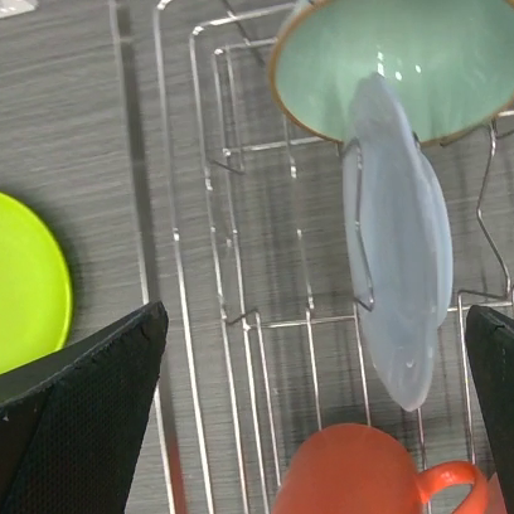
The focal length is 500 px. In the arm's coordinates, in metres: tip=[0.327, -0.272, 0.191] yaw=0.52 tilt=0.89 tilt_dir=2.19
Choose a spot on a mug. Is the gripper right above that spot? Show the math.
Mug: pixel (354, 494)
Going straight down, the gripper lands at: (357, 285)
Gap right in the image ≈ 0.004 m
Gap up in the image ≈ -0.093 m
Image right, in the arm's axes = (cos(yaw), sin(yaw)) = (cos(0.52), sin(0.52)) = (0.868, 0.497)
Image up, in the arm's axes = (-sin(yaw), cos(yaw)) = (-0.497, 0.868)
Move = gap right · image right + gap up · image up = 0.004 · (0.868, 0.497) + (-0.093) · (-0.497, 0.868) = (0.050, -0.079) m
New position = tip + move = (0.327, -0.272) + (0.050, -0.079) = (0.377, -0.351) m
Distance to move = √(0.050² + (-0.079)²) = 0.093 m
Lined up (within 0.02 m)? 0.093 ≥ 0.02, so no
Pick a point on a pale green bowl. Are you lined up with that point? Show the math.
Pale green bowl: pixel (447, 34)
Going straight down, the gripper lands at: (357, 285)
Gap right in the image ≈ 0.047 m
Gap up in the image ≈ 0.121 m
Image right, in the arm's axes = (cos(yaw), sin(yaw)) = (cos(0.52), sin(0.52)) = (0.868, 0.497)
Image up, in the arm's axes = (-sin(yaw), cos(yaw)) = (-0.497, 0.868)
Move = gap right · image right + gap up · image up = 0.047 · (0.868, 0.497) + 0.121 · (-0.497, 0.868) = (-0.019, 0.128) m
New position = tip + move = (0.327, -0.272) + (-0.019, 0.128) = (0.308, -0.144) m
Distance to move = √((-0.019)² + 0.128²) = 0.129 m
Lined up (within 0.02 m)? 0.129 ≥ 0.02, so no
